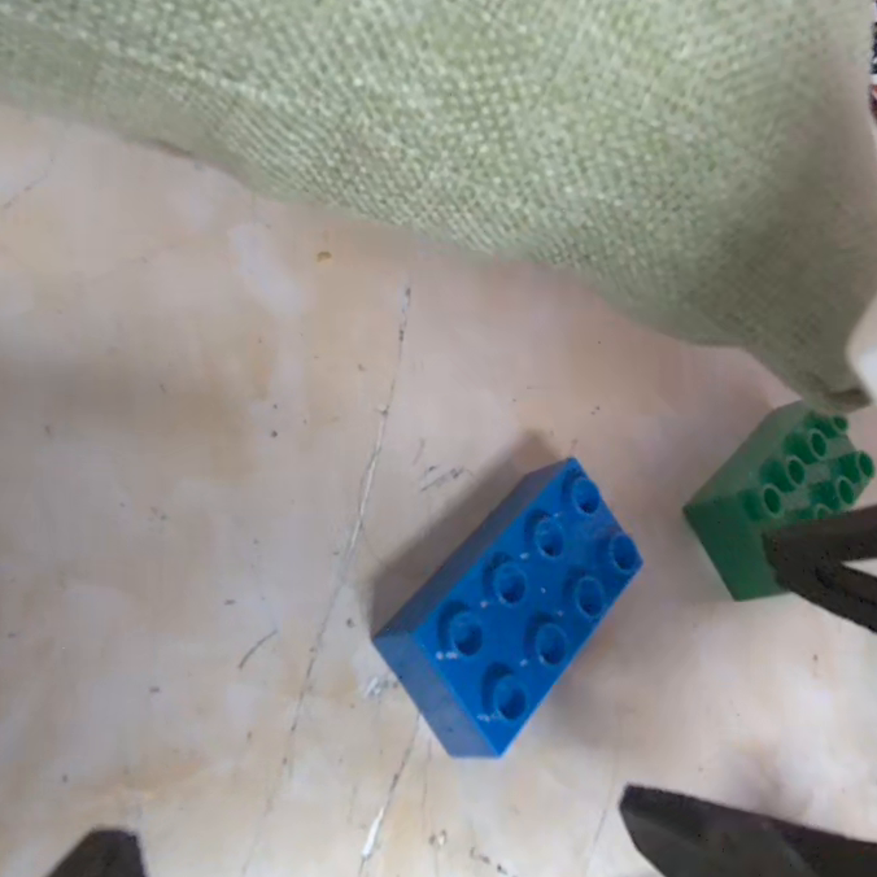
[request] Can you estimate how far the blue block near (480, 640) is from the green brick near (792, 478), in inches? Just the number.
[reply] 4.9
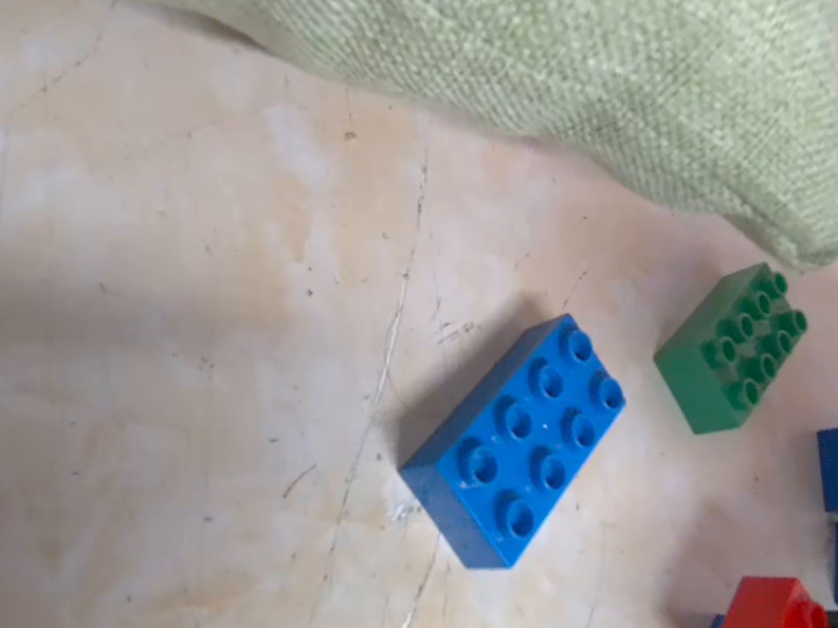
[request] Can you estimate how far the blue block near (493, 468) is from the green brick near (718, 363), in inches? Just the number.
[reply] 4.1
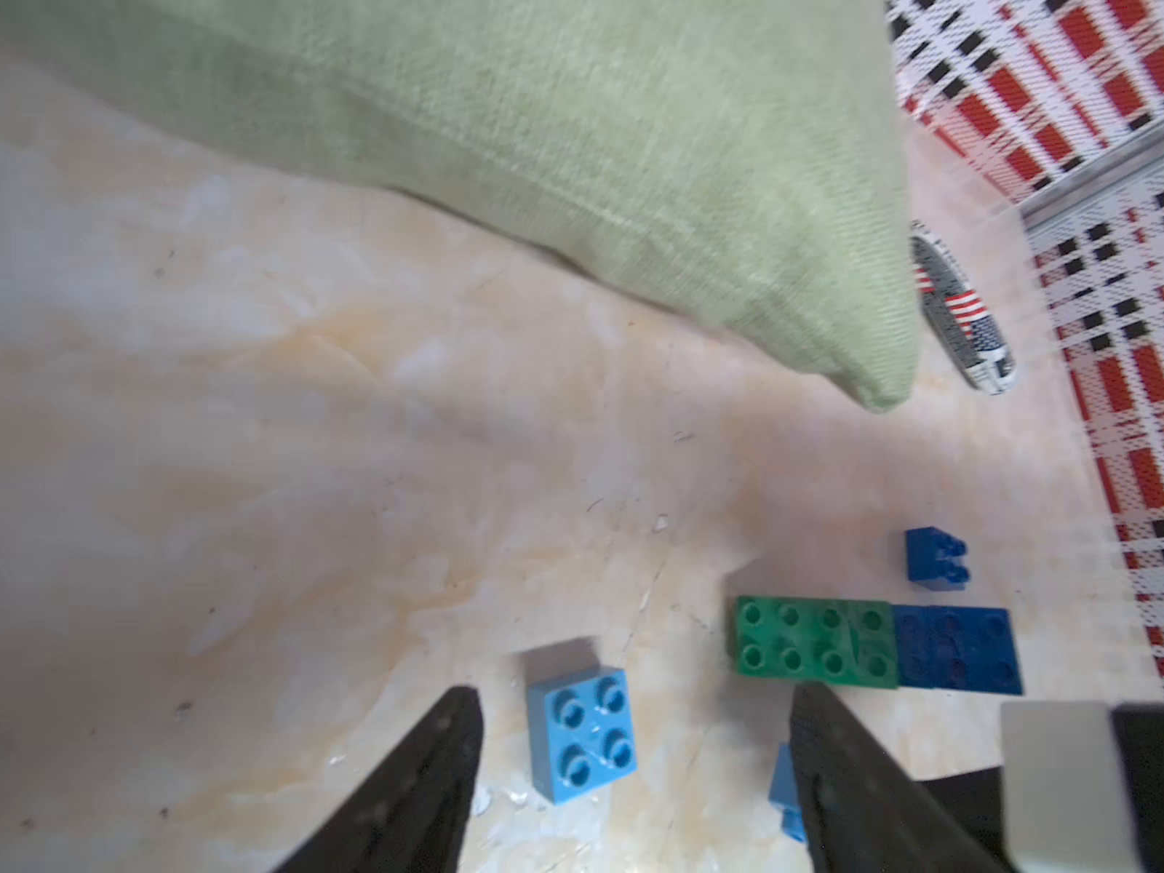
[request] Can you estimate how far the green brick near (799, 638) is from the blue brick near (580, 707), in inches? Just the number.
[reply] 3.9
